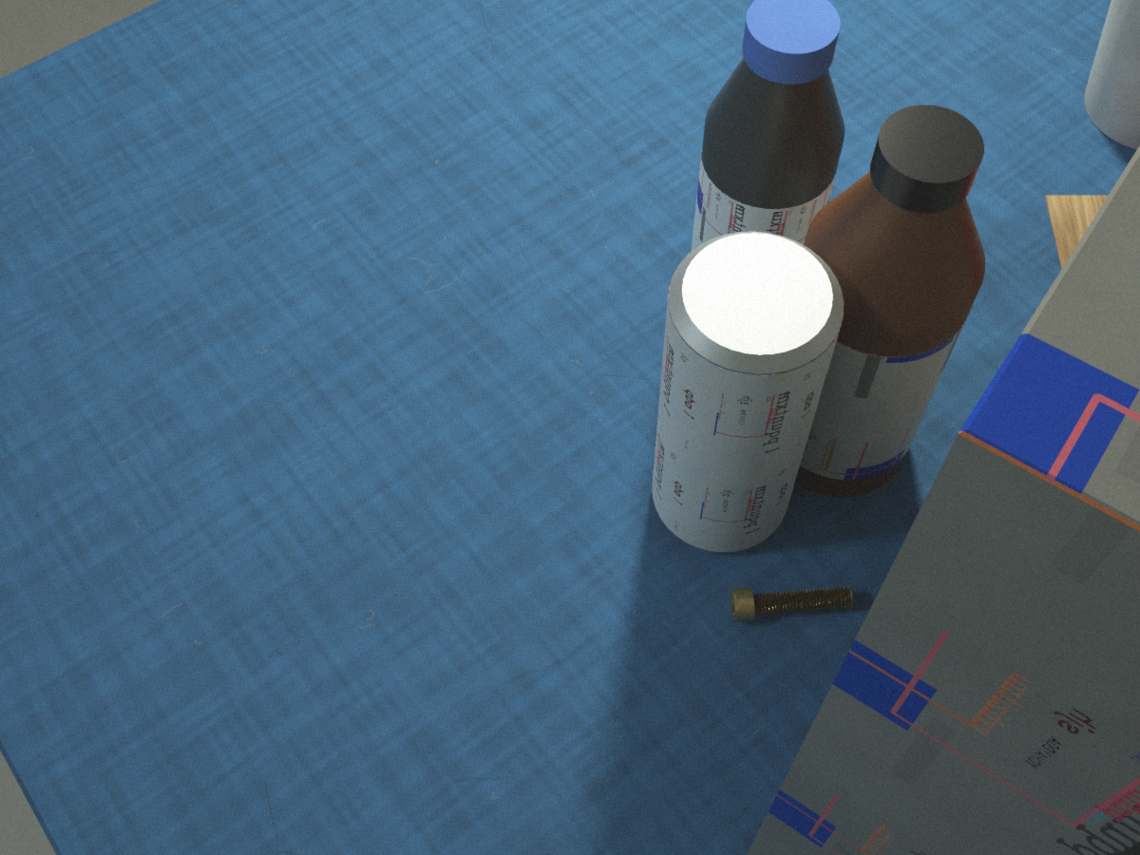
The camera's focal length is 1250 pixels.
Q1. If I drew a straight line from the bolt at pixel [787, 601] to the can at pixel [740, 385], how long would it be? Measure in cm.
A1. Approx. 12.0 centimeters.

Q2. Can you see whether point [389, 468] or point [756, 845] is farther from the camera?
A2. Point [389, 468].

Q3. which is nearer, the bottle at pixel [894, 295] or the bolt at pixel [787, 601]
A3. The bottle.

